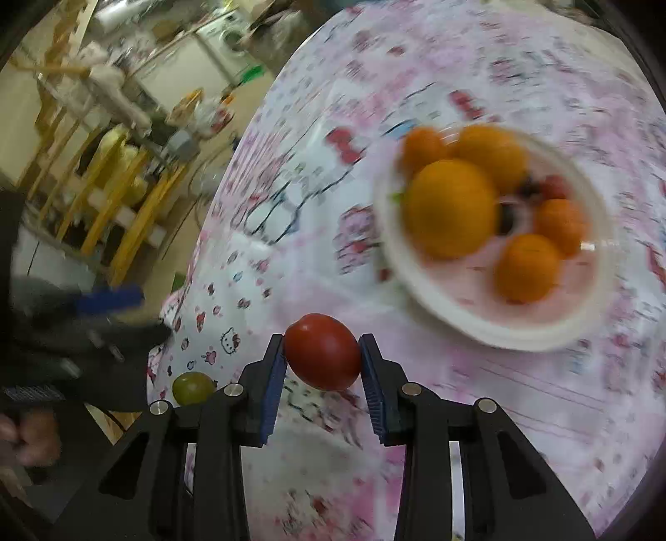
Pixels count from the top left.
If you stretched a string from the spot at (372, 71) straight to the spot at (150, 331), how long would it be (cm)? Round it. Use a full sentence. The direct distance between the spot at (372, 71) and the spot at (150, 331) works out to 36 centimeters.
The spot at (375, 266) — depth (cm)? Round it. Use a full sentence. From the viewpoint of this photo, the spot at (375, 266) is 18 centimeters away.
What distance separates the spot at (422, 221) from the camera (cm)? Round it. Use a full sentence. Measured from the camera, the spot at (422, 221) is 14 centimeters away.
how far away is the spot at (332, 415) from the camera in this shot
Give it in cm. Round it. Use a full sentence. Measured from the camera, the spot at (332, 415) is 15 centimeters away.
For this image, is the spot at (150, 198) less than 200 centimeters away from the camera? yes
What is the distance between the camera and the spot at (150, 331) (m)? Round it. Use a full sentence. Looking through the camera, the spot at (150, 331) is about 0.12 meters away.
